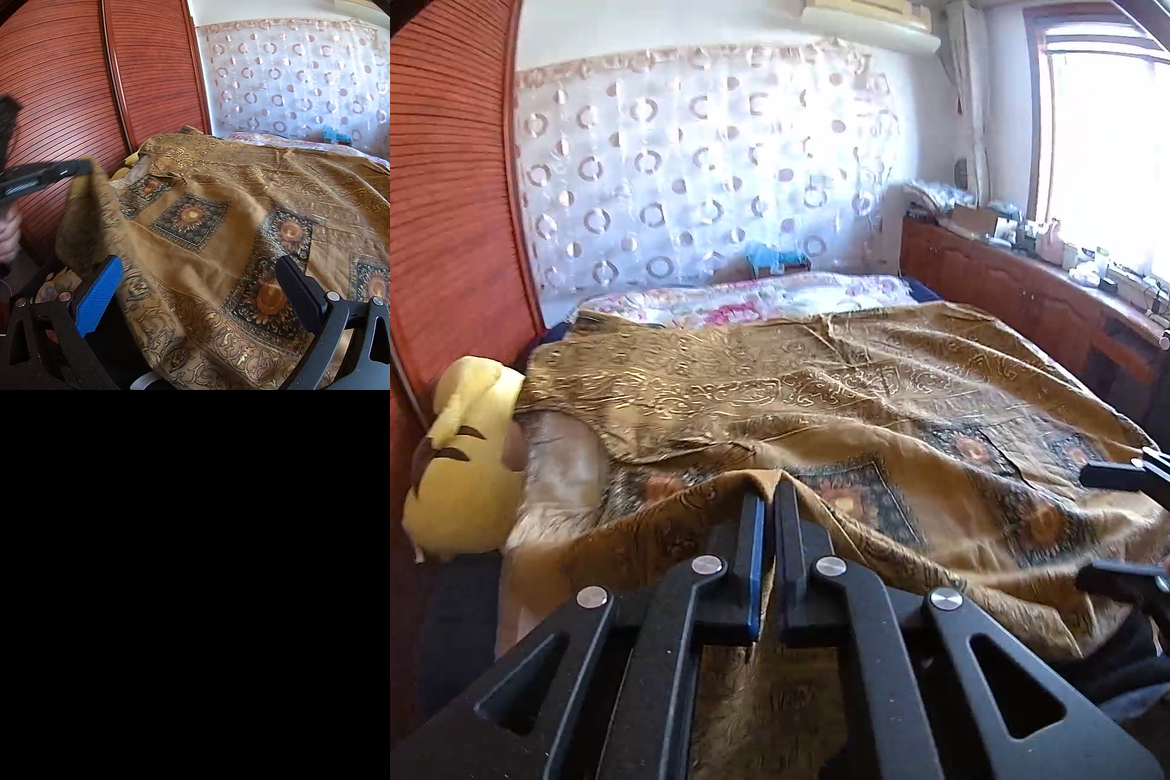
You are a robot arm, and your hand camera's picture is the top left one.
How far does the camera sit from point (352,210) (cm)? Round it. 22 centimetres.
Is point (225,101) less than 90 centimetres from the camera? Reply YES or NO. NO.
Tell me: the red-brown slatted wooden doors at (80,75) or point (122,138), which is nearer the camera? The red-brown slatted wooden doors at (80,75).
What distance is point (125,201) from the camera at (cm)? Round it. 36 centimetres.
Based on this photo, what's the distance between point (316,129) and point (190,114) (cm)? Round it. 137 centimetres.
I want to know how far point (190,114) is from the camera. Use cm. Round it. 125 centimetres.
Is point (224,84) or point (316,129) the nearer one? Point (316,129).
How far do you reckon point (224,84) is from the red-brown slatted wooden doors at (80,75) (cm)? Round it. 176 centimetres.
